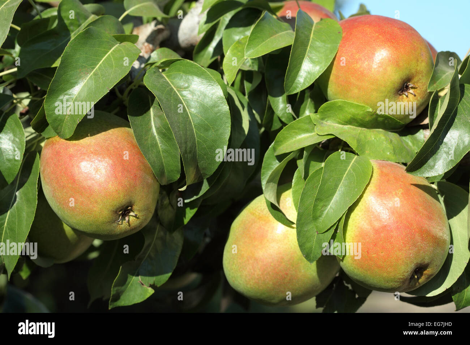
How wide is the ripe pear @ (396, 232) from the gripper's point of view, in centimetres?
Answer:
6.7
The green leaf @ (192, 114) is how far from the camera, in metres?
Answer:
0.393
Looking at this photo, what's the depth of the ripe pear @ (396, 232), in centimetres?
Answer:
38.0
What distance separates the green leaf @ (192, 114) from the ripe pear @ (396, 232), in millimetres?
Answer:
147
